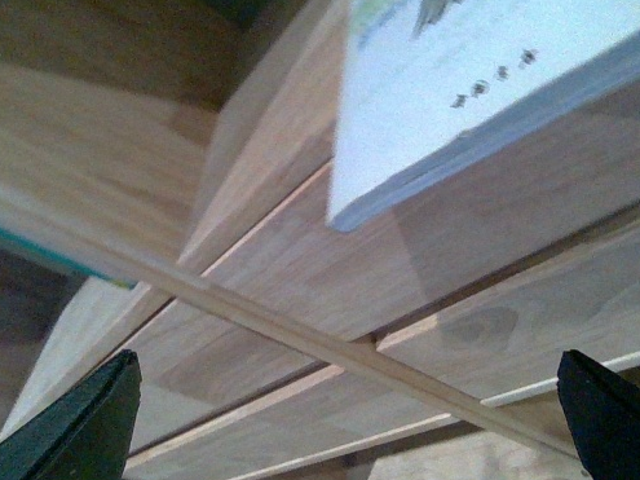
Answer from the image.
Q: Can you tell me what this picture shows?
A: A tilted close-up of wooden furniture with drawer-like panels and a pale, flat-sided object jutting in front of it, with dark gripper tips at the lower corners.
Q: how far away is the spot at pixel column 29, row 52 from the camera in this shot
Measure in mm. No need to be exact. Format: JSON
A: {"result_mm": 348}
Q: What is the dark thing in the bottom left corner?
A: A gripper finger
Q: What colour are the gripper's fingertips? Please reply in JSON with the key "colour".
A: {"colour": "black"}
Q: What's the camera depth reading for the drawer fronts near column 343, row 268 (mm)? No need to be exact. Format: JSON
A: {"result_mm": 322}
Q: Find which of the spot at pixel column 102, row 111 and the paperback near column 511, row 54 lies farther from the camera. Format: JSON
A: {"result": "spot at pixel column 102, row 111"}
